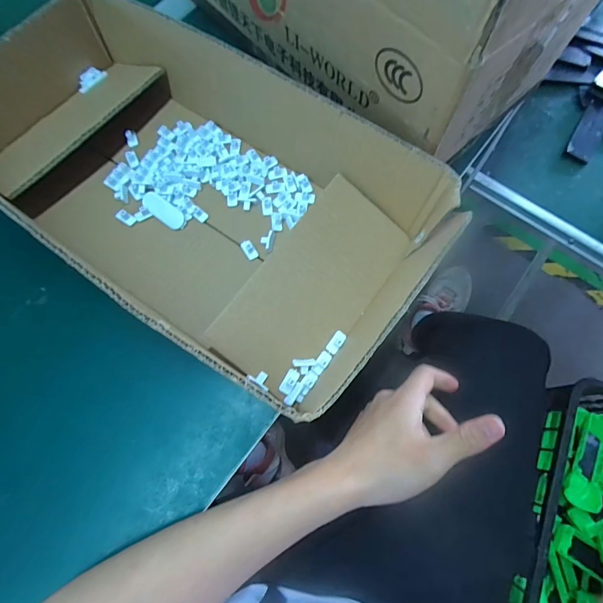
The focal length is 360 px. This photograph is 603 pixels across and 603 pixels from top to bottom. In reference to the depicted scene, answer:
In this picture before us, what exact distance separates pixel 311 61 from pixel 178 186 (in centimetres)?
17.8

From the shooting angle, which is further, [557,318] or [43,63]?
[557,318]

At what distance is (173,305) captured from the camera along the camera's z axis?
33.0cm

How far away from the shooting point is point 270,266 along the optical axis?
1.026 feet

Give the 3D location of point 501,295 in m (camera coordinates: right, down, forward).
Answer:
(0.602, -0.017, 1.085)

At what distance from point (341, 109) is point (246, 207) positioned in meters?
0.127

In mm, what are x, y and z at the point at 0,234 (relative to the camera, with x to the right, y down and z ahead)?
(-477, -106, 572)

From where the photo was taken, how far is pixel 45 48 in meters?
0.379

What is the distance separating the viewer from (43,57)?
1.278 feet

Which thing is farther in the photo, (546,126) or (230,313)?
(546,126)

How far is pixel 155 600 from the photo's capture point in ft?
0.728

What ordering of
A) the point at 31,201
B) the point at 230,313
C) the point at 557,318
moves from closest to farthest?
the point at 230,313, the point at 31,201, the point at 557,318

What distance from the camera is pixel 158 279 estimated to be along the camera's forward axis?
1.108 feet

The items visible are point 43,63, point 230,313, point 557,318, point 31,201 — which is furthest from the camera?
point 557,318

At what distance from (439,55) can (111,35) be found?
36.3cm

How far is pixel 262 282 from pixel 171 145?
20.1 cm

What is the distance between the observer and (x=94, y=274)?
0.250 meters

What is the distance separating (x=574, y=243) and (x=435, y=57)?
290mm

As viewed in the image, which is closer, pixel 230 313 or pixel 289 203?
pixel 230 313

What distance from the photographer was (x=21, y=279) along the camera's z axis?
26.87 inches

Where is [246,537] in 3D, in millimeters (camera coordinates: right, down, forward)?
(-36, 156, 238)

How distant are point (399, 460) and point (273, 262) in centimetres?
18.4

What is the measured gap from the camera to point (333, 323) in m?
0.320
